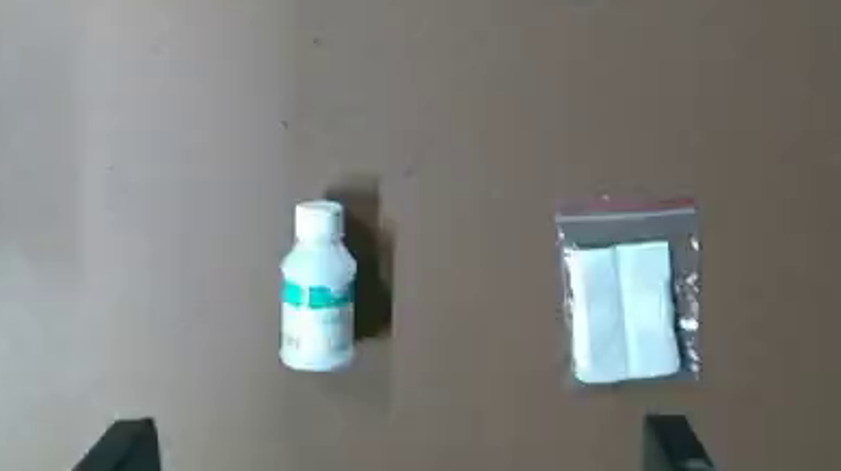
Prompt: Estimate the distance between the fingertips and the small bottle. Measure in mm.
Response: 360mm, roughly.

